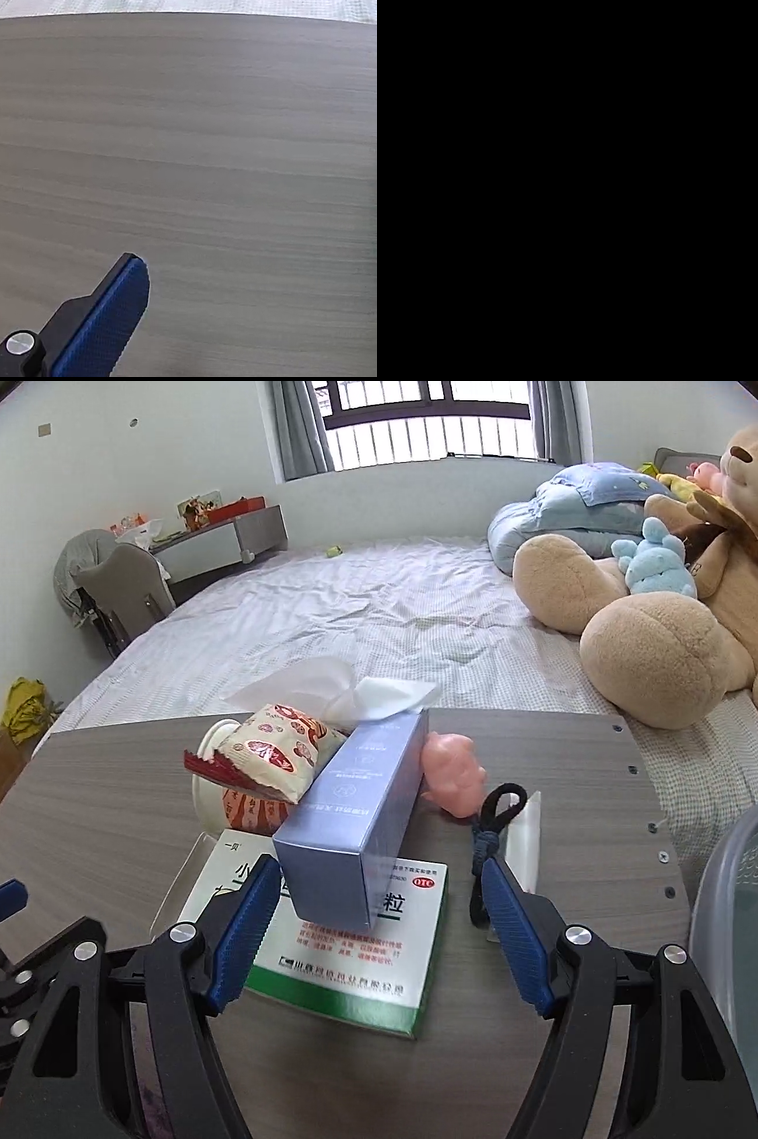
Please identify which of the surface at (140, 350) and the grey wood-grain table @ (108, 165) is nearest the camera.
=> That's the surface at (140, 350).
From the camera, how far is the surface at (144, 228)?
=> 21.0 cm from the camera.
Which one is more distant from the lens: the surface at (279, 5) or the surface at (365, 216)?
=> The farther one is the surface at (279, 5).
From where this photo was taken, how far away is the surface at (1, 201)?
=> 23.8 cm, roughly.
